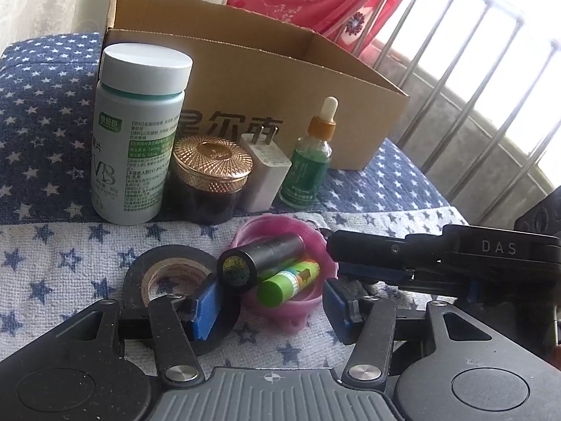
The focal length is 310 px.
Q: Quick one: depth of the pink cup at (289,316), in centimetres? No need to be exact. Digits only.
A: 18
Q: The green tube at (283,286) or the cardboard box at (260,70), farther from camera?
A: cardboard box
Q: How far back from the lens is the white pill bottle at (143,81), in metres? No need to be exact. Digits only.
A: 0.13
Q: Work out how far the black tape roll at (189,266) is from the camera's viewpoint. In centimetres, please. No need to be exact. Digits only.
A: 17
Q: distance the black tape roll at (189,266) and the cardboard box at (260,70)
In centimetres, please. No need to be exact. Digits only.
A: 14
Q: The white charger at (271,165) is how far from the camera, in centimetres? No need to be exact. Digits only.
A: 22
